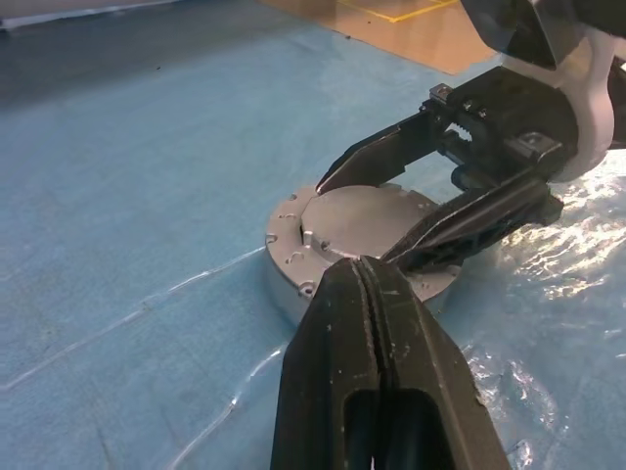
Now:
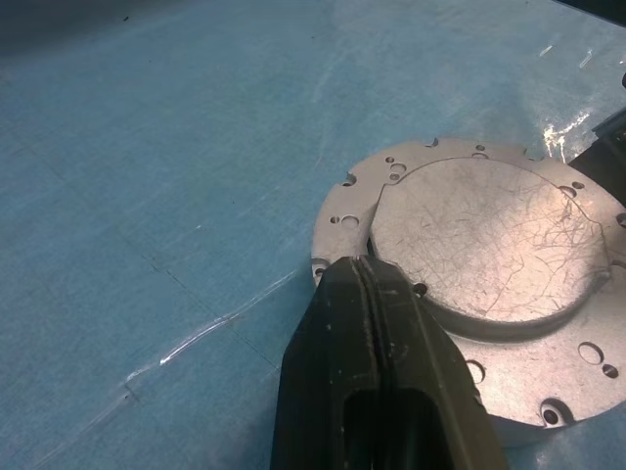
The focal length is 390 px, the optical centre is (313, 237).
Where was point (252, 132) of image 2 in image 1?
[242, 158]
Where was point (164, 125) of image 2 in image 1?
[180, 147]
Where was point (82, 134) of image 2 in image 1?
[122, 148]
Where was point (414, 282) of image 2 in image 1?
[320, 244]
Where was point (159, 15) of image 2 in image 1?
[184, 68]
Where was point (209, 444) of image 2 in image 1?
[190, 333]
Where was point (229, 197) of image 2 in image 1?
[220, 198]
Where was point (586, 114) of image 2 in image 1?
hidden
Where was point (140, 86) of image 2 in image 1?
[165, 119]
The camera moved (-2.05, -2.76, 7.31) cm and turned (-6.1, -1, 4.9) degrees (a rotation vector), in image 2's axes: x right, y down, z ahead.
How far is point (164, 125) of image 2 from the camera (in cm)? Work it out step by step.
In image 1: (180, 147)
Lens distortion: small
Without the rotation = (180, 147) rotated by (6.1, 1, -4.9) degrees = (175, 115)
Disparity in x = 175 − 164 = 11 px
Pixels from centre = 175 − 313 = -138 px
Depth = (focal length × move right − pixels from centre × move ahead) / disparity = (390 × (-2.05) − (-138) × 7.31) / 11 = (-799.5 − (-1008.78)) / 11 = 209.28 / 11 = 19.0 cm
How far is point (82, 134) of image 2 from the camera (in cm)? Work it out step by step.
In image 1: (122, 148)
Lens distortion: small
Without the rotation = (122, 148) rotated by (6.1, 1, -4.9) degrees = (116, 121)
Disparity in x = 116 − 82 = 34 px
Pixels from centre = 116 − 313 = -197 px
Depth = (focal length × move right − pixels from centre × move ahead) / disparity = (390 × (-2.05) − (-197) × 7.31) / 34 = (-799.5 − (-1440.07)) / 34 = 640.57 / 34 = 18.8 cm
